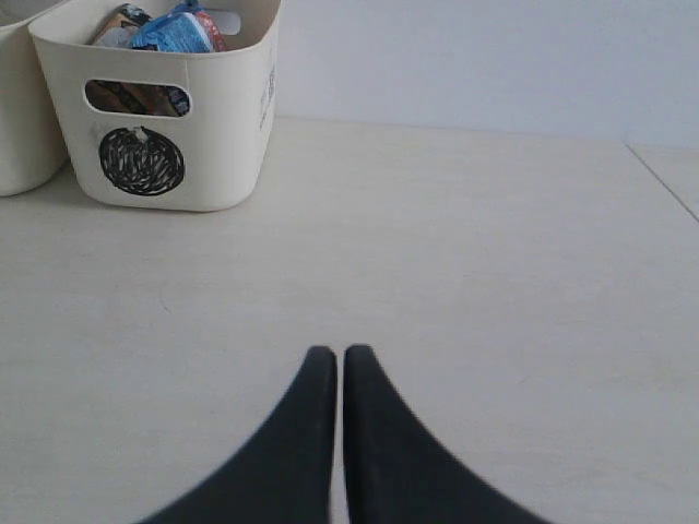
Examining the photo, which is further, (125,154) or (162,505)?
(125,154)

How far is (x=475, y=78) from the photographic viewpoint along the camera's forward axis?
24.64 inches

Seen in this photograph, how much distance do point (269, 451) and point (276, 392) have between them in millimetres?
260

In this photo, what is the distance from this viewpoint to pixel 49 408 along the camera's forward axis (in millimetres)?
307

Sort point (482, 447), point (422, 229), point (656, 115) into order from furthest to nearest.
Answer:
point (656, 115) → point (422, 229) → point (482, 447)

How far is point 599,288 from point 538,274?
4.6cm

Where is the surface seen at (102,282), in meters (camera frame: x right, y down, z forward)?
(-0.179, 0.031, 0.396)

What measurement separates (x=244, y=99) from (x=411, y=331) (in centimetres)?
22.2

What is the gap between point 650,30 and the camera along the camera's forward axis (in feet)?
1.929

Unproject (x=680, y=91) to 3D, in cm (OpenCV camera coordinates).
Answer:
(38.4, -17.2, 62.7)

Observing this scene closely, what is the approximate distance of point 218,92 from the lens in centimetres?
40.6

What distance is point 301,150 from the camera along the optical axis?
59.3 cm

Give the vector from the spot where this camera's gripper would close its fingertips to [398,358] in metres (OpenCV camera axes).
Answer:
(0.034, 0.046, 0.234)

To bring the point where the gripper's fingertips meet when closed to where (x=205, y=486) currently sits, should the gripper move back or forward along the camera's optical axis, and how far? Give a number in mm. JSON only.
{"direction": "back", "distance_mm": 54}

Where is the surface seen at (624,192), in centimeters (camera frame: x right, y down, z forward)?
(28.7, -4.9, 56.4)

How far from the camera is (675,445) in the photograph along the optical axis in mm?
316

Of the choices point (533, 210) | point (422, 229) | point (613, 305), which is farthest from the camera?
point (533, 210)

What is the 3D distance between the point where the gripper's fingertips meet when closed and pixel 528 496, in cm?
21.5

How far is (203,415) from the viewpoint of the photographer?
12.20 inches

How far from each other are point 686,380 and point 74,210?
48.5 cm

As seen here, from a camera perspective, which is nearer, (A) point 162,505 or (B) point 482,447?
(A) point 162,505

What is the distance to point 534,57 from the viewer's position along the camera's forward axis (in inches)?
24.01

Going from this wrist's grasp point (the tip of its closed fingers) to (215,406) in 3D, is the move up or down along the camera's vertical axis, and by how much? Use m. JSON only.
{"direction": "down", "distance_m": 0.065}

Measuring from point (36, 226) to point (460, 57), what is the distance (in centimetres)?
46.1

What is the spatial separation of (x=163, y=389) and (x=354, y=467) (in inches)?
10.53

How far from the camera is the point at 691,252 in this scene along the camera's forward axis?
481 millimetres
